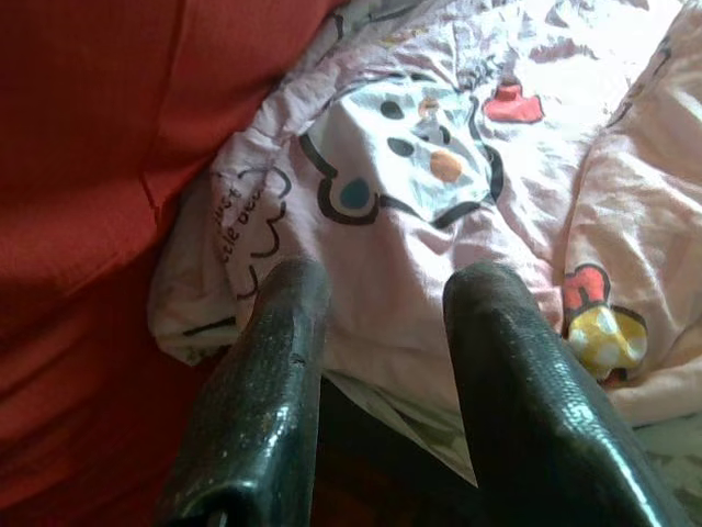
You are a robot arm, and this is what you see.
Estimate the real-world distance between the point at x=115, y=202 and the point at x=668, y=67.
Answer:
Best guess: 0.431 meters.
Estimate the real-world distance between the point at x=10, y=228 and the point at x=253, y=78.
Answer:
0.243 meters or so.
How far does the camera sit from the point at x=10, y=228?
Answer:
Approximately 0.239 meters.
